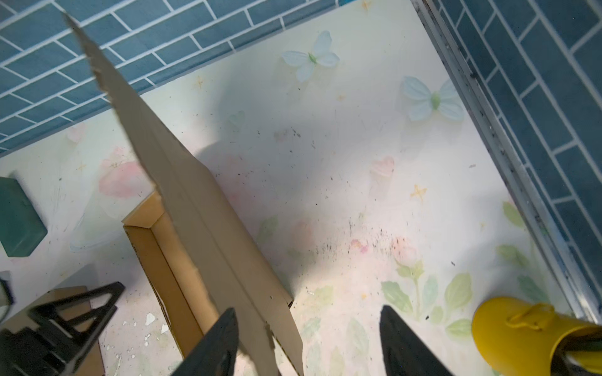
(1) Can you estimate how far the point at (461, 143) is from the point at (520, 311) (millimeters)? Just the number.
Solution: 227
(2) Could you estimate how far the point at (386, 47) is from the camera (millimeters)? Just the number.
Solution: 404
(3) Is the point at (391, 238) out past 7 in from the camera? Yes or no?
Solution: Yes
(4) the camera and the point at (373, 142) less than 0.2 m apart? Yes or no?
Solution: No
